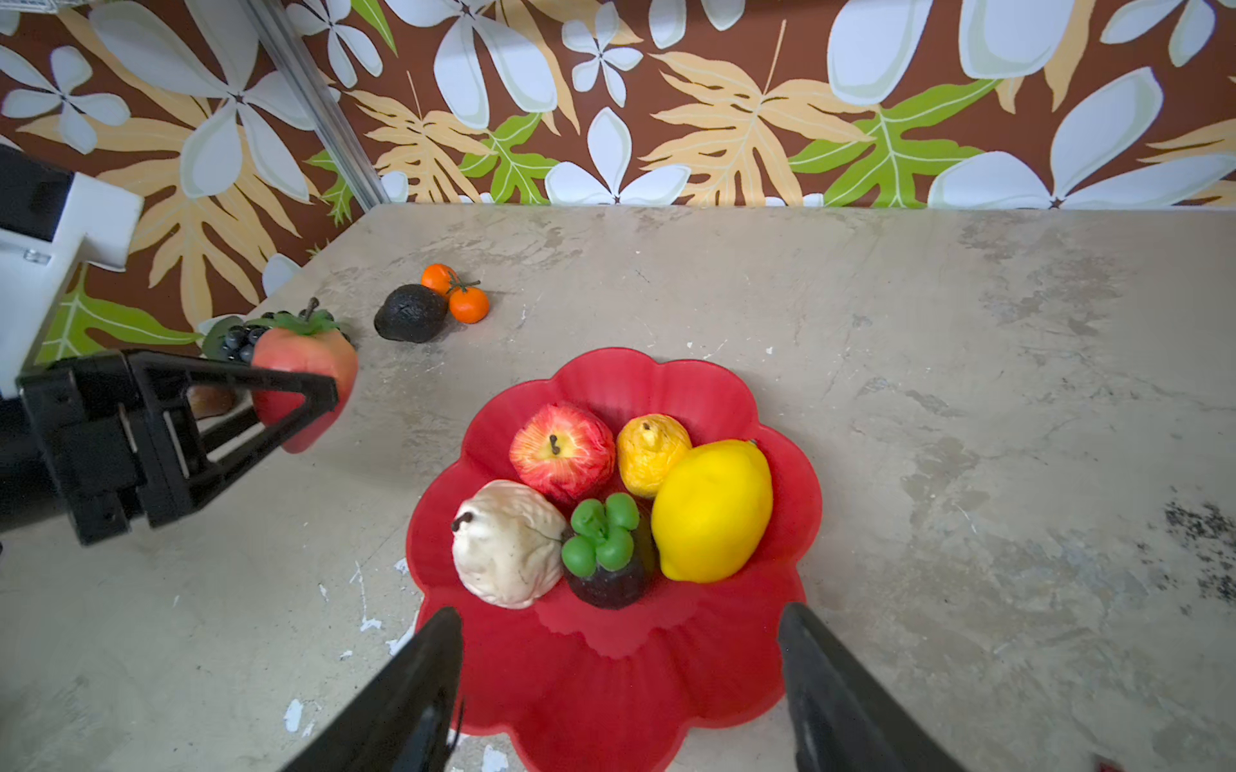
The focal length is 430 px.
Which side of the frame should the arm head for if it wants to touch the avocado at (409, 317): right or left? left
In image pixel coordinates, with x growing rightward, does the big lemon at (714, 496) have a larger x value than the avocado? yes
When painting this scene from back to front, would the avocado be painted after the big lemon at (714, 496)? no
